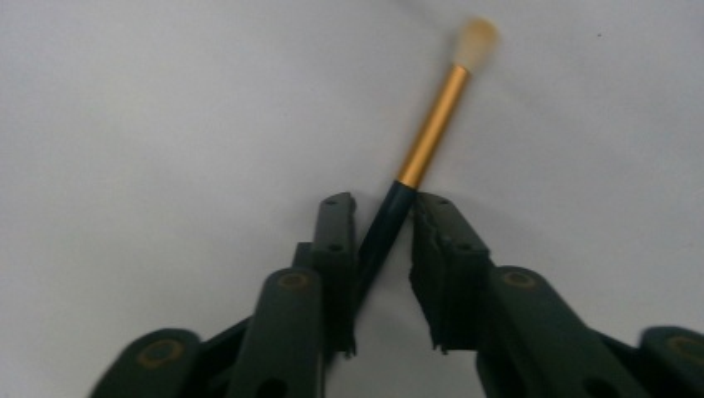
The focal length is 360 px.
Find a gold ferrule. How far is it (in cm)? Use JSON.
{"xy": [419, 156], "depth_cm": 10.5}
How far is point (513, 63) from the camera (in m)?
0.103
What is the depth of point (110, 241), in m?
0.111
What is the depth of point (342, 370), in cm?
11.7
